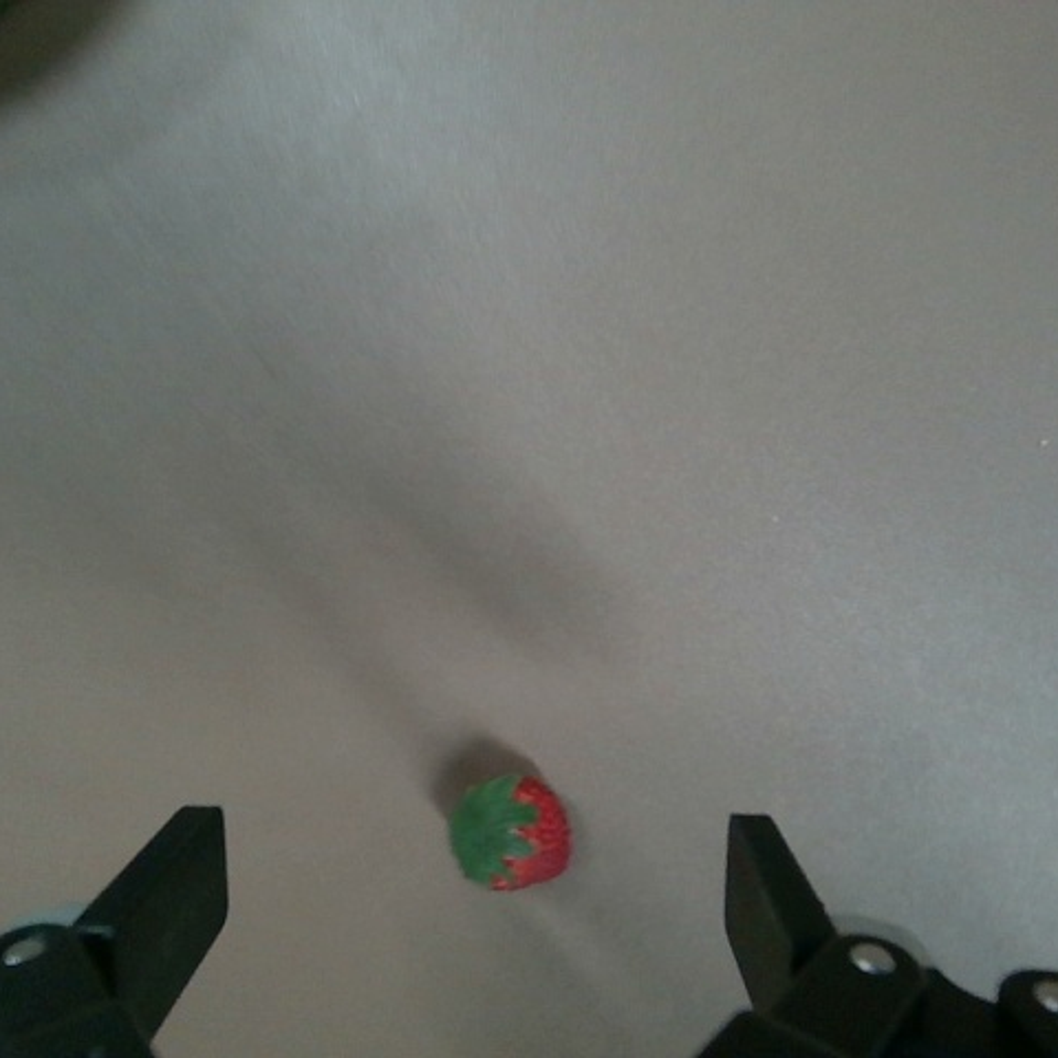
Query: how wide would u say the strawberry is
a) 3.2 centimetres
b) 2.2 centimetres
c) 1.0 centimetres
d) 1.5 centimetres
Result: a
